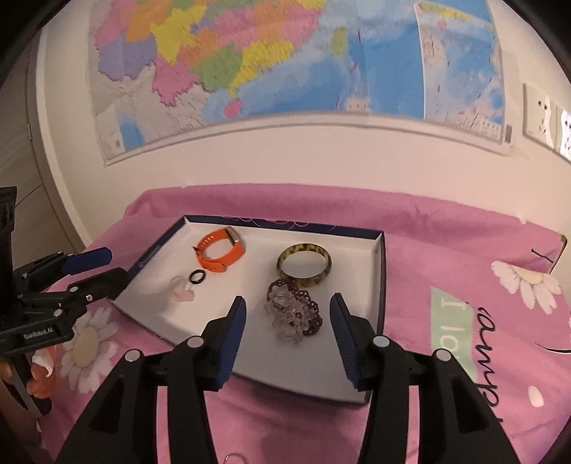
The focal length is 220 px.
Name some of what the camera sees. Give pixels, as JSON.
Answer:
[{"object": "tortoiseshell bangle", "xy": [304, 264]}, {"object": "black ring", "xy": [197, 277]}, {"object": "orange watch", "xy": [221, 252]}]

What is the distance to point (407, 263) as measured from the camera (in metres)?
0.229

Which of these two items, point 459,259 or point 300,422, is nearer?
point 300,422

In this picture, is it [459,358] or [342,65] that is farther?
[342,65]

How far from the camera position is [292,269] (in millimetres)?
251

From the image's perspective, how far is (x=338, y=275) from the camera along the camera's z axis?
0.774 ft

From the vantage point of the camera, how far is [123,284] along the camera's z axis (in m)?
0.136

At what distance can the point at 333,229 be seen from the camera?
0.852 ft

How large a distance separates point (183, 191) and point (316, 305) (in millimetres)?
360

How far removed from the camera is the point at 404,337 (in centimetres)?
16.8

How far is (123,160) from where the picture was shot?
442mm

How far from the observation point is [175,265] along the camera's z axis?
28.2 cm

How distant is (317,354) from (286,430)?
2.85 inches

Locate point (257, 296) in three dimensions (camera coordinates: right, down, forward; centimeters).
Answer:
(-3.2, 5.3, 22.8)

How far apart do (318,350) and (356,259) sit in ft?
0.395

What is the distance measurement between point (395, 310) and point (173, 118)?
1.539 feet

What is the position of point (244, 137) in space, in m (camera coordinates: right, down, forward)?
(-0.068, -0.177, 0.319)

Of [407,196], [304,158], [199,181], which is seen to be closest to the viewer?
[407,196]
